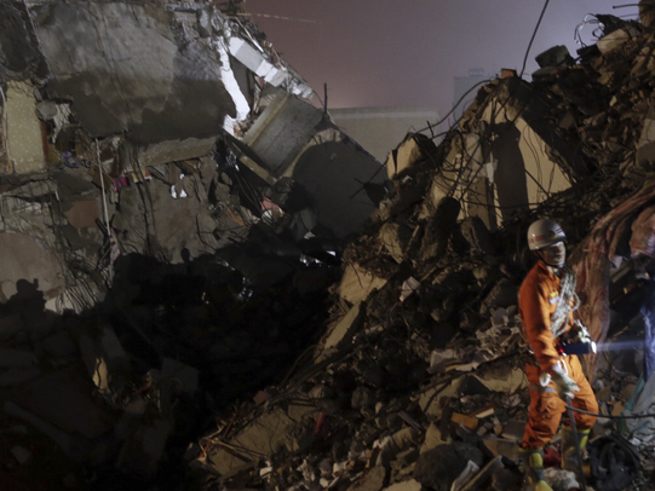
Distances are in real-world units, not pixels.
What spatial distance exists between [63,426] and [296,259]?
16.1 feet

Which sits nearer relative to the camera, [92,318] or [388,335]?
[388,335]

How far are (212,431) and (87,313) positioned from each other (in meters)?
3.50

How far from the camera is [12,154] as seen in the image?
9684 mm

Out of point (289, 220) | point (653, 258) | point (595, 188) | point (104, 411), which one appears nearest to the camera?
point (653, 258)

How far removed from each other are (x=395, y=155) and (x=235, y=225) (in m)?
4.64

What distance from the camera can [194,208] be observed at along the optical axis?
38.1 ft

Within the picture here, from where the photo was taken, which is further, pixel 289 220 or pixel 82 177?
pixel 289 220

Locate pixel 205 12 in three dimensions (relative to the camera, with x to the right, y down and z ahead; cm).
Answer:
(-252, -477, 1276)

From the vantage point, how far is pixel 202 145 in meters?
11.7

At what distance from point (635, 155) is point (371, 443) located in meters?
3.70

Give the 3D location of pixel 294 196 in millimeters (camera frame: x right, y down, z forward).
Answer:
(-685, -1004, 12789)

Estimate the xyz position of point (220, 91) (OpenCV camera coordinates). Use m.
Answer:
(-2.21, -3.17, 12.80)

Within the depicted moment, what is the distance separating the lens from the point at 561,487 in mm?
3870

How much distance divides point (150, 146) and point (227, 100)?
2362 millimetres

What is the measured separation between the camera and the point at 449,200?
24.3 feet

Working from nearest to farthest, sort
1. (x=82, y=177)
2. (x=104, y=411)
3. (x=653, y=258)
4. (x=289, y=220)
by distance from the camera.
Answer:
1. (x=653, y=258)
2. (x=104, y=411)
3. (x=82, y=177)
4. (x=289, y=220)

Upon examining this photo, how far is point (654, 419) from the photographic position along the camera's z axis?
4.41 metres

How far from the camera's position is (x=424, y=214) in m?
7.61

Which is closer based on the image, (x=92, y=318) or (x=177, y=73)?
(x=92, y=318)

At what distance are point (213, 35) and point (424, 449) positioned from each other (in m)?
10.7

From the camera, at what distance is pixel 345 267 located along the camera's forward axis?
8.38m

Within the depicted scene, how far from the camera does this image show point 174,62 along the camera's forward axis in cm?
1217
